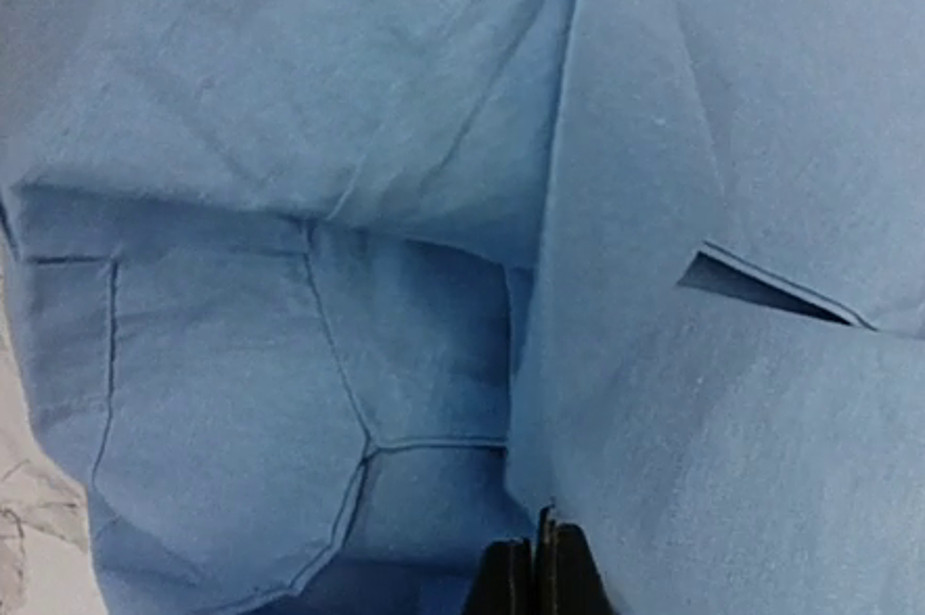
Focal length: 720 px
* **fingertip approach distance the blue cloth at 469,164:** 80mm
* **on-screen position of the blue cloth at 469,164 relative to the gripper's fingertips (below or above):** above
